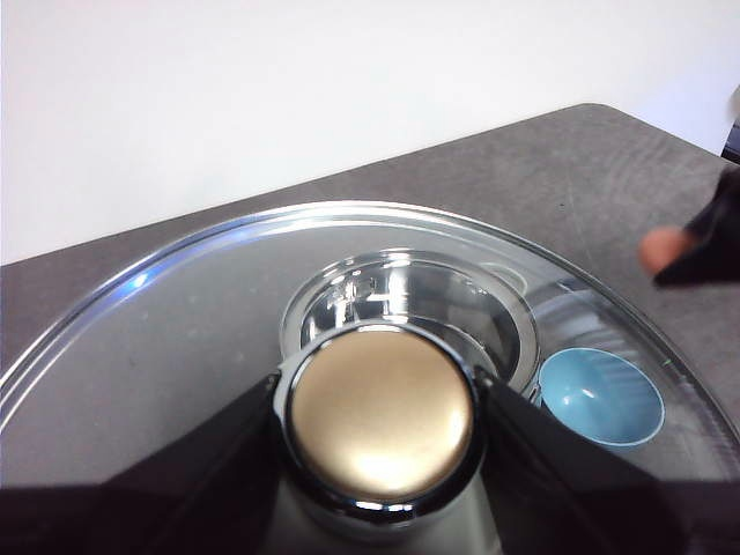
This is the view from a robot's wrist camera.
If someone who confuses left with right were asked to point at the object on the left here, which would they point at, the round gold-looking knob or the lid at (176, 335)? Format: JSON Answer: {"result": "the round gold-looking knob"}
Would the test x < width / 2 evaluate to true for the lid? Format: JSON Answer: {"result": "yes"}
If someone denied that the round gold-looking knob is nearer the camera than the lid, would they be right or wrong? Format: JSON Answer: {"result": "wrong"}
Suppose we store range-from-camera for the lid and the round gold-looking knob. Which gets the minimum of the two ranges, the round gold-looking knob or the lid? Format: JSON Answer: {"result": "the round gold-looking knob"}
